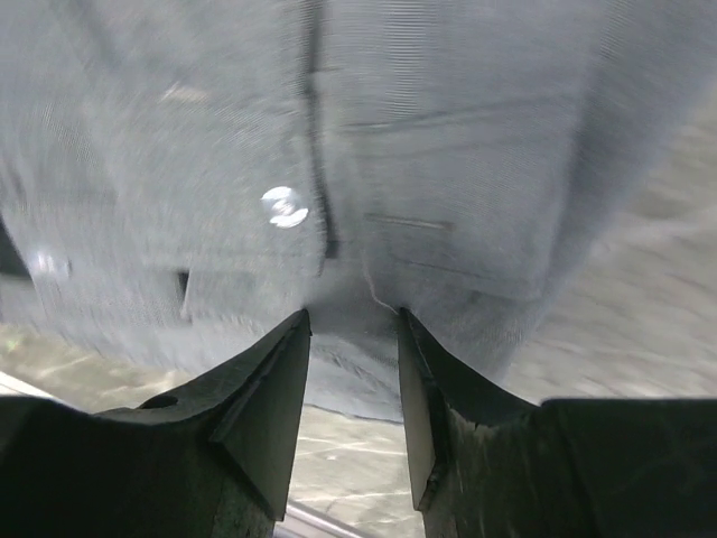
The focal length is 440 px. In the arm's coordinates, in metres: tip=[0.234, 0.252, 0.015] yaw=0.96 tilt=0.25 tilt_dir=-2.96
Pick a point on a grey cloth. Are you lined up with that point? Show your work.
Grey cloth: at (459, 140)
Spot straight below the gripper: (353, 316)
Error right in the picture ≈ 0.028 m
Error up in the picture ≈ 0.065 m
Picture right, in the arm's axes = (cos(yaw), sin(yaw)) = (cos(0.96), sin(0.96)) = (0.574, 0.819)
Picture up, in the arm's axes = (-sin(yaw), cos(yaw)) = (-0.819, 0.574)
Move = error right * picture right + error up * picture up = 0.028 * (0.574, 0.819) + 0.065 * (-0.819, 0.574) = (-0.037, 0.060) m
Goal = tip + move = (0.234, 0.252) + (-0.037, 0.060) = (0.197, 0.312) m
Length of the move = sqrt((-0.037)^2 + 0.060^2) = 0.070 m
Lined up (within 0.02 m)? 0.070 >= 0.02, so no
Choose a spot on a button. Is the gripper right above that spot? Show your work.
Button: at (285, 206)
Spot straight below the gripper: (353, 316)
Error right in the picture ≈ -0.019 m
Error up in the picture ≈ 0.041 m
Picture right, in the arm's axes = (cos(yaw), sin(yaw)) = (cos(0.96), sin(0.96)) = (0.574, 0.819)
Picture up, in the arm's axes = (-sin(yaw), cos(yaw)) = (-0.819, 0.574)
Move = error right * picture right + error up * picture up = -0.019 * (0.574, 0.819) + 0.041 * (-0.819, 0.574) = (-0.044, 0.008) m
Goal = tip + move = (0.234, 0.252) + (-0.044, 0.008) = (0.190, 0.260) m
Length of the move = sqrt((-0.044)^2 + 0.008^2) = 0.045 m
Lined up (within 0.02 m)? 0.045 >= 0.02, so no
